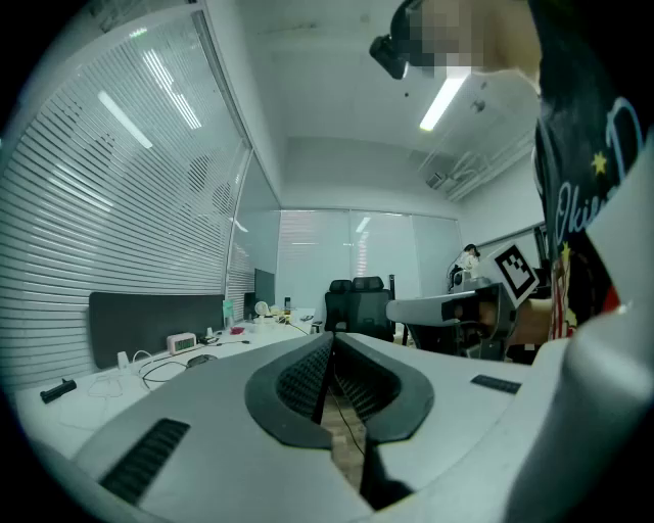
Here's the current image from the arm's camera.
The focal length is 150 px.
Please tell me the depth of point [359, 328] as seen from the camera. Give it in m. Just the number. 1.548
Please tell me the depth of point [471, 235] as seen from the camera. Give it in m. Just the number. 2.667
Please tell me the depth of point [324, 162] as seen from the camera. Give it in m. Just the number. 2.673
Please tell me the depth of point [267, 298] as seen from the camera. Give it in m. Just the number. 1.514
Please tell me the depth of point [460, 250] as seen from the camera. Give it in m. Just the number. 2.722
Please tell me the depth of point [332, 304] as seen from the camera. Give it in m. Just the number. 2.201
